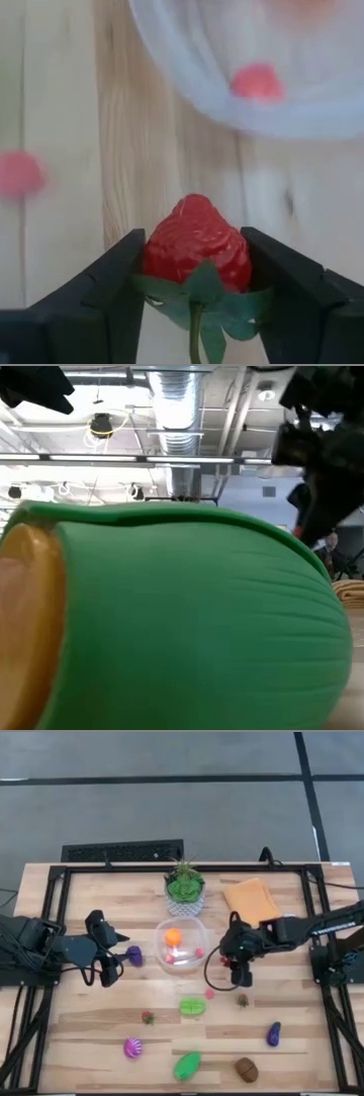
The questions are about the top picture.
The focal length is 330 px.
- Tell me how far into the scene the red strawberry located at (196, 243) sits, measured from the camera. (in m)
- 0.087 meters
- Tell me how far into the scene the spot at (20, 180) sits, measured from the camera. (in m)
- 0.163 meters
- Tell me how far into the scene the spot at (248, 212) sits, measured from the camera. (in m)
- 0.182 meters
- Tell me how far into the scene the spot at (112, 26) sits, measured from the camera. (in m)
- 0.200 meters
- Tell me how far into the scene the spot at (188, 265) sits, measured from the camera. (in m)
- 0.084 meters
